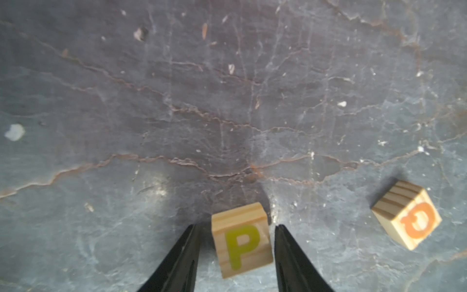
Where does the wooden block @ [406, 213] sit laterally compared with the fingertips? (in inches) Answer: 4.2 in right
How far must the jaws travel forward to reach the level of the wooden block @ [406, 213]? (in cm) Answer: around 0.9 cm
